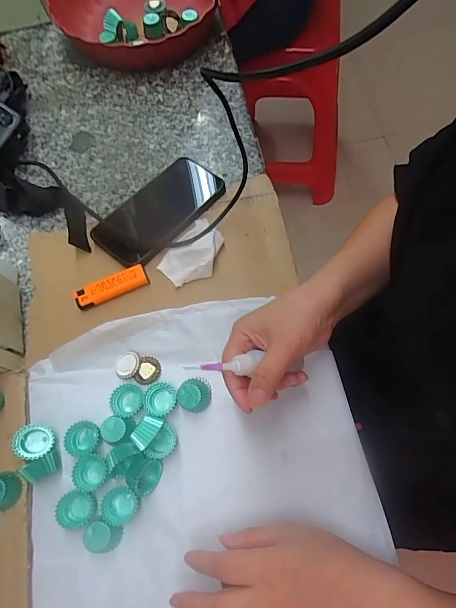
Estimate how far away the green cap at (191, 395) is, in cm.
34.0
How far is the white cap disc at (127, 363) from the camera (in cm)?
35.7
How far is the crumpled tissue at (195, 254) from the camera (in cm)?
39.9
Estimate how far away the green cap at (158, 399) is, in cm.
34.3
